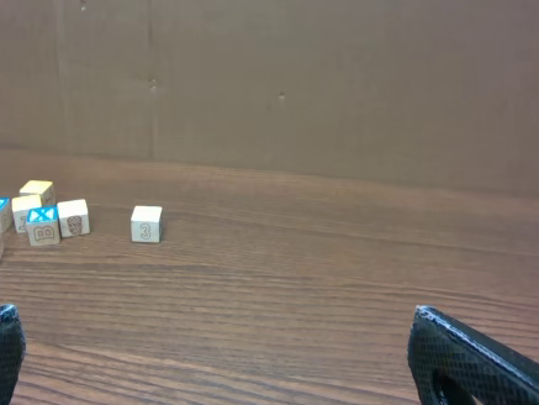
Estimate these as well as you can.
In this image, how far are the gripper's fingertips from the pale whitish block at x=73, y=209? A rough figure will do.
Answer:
381 mm
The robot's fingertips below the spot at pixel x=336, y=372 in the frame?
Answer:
no
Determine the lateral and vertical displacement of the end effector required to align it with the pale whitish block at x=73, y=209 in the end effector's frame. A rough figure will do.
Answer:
left by 157 mm; down by 141 mm
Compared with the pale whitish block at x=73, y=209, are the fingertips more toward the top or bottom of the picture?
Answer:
bottom
